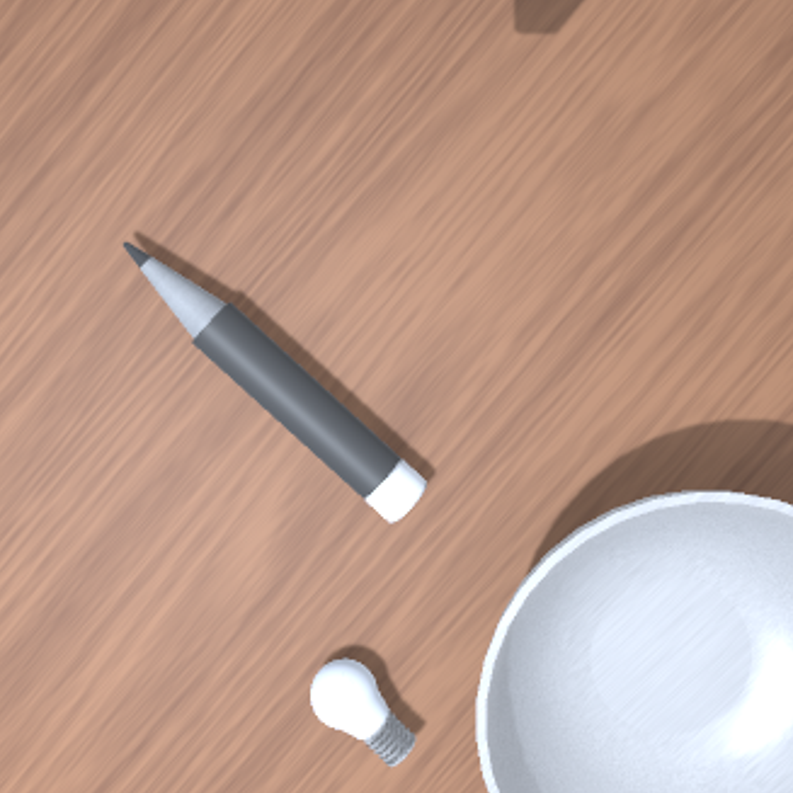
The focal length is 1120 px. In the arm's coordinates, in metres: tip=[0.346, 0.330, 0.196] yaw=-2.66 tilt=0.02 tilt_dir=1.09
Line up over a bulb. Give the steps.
Bulb: at (360, 709)
Spot straight below the gripper: (428, 363)
Error right in the picture ~ -0.024 m
Error up in the picture ~ -0.114 m
Picture right, in the arm's axes = (cos(yaw), sin(yaw)) = (cos(-2.66), sin(-2.66)) = (-0.886, -0.463)
Picture up, in the arm's axes = (-sin(yaw), cos(yaw)) = (0.463, -0.886)
Move = error right * picture right + error up * picture up = -0.024 * (-0.886, -0.463) + (-0.114) * (0.463, -0.886) = (-0.032, 0.112) m
Target = tip + move = (0.346, 0.330) + (-0.032, 0.112) = (0.314, 0.442) m
Distance to move = sqrt((-0.032)**2 + 0.112**2) = 0.116 m
Lined up to begin with (within 0.02 m)? 0.116 >= 0.02, so no
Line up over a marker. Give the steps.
Marker: at (287, 391)
Spot straight below the gripper: (428, 363)
Error right in the picture ~ -0.047 m
Error up in the picture ~ -0.006 m
Picture right, in the arm's axes = (cos(yaw), sin(yaw)) = (cos(-2.66), sin(-2.66)) = (-0.886, -0.463)
Picture up, in the arm's axes = (-sin(yaw), cos(yaw)) = (0.463, -0.886)
Move = error right * picture right + error up * picture up = -0.047 * (-0.886, -0.463) + (-0.006) * (0.463, -0.886) = (0.039, 0.027) m
Target = tip + move = (0.346, 0.330) + (0.039, 0.027) = (0.385, 0.357) m
Distance to move = sqrt(0.039**2 + 0.027**2) = 0.047 m
Lined up to begin with (within 0.02 m)? 0.047 >= 0.02, so no
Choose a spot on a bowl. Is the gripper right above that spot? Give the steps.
Bowl: at (709, 697)
Spot straight below the gripper: (428, 363)
Error right in the picture ~ 0.097 m
Error up in the picture ~ -0.118 m
Picture right, in the arm's axes = (cos(yaw), sin(yaw)) = (cos(-2.66), sin(-2.66)) = (-0.886, -0.463)
Picture up, in the arm's axes = (-sin(yaw), cos(yaw)) = (0.463, -0.886)
Move = error right * picture right + error up * picture up = 0.097 * (-0.886, -0.463) + (-0.118) * (0.463, -0.886) = (-0.141, 0.060) m
Target = tip + move = (0.346, 0.330) + (-0.141, 0.060) = (0.205, 0.390) m
Distance to move = sqrt((-0.141)**2 + 0.060**2) = 0.153 m
Lined up (within 0.02 m)? 0.153 >= 0.02, so no
